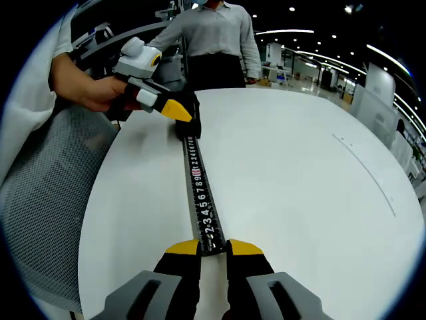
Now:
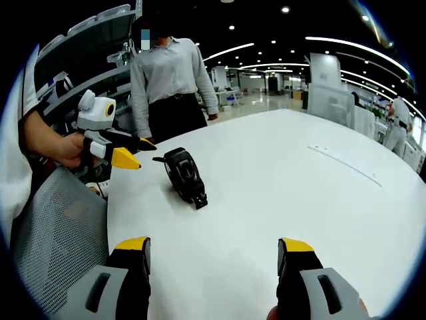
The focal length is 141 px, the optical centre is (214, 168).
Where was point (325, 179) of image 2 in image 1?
[338, 172]
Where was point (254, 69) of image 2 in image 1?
[311, 57]
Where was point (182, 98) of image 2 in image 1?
[223, 57]
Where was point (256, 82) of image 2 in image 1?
[310, 70]
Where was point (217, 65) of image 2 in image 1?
[274, 41]
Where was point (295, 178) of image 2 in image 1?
[304, 156]
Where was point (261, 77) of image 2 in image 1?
[316, 67]
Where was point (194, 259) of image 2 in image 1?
[157, 192]
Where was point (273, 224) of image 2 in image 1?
[251, 188]
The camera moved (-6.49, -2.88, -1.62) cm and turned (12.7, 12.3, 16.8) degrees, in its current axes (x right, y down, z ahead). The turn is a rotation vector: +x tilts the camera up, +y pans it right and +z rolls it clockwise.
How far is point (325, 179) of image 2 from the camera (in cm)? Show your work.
Match in image 1: (338, 172)
Lens distortion: too large to triangulate
Depth by eye ≈ 23.2 cm
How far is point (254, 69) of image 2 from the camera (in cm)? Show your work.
Match in image 1: (311, 57)
Lens distortion: too large to triangulate
Depth by eye ≈ 471.3 cm
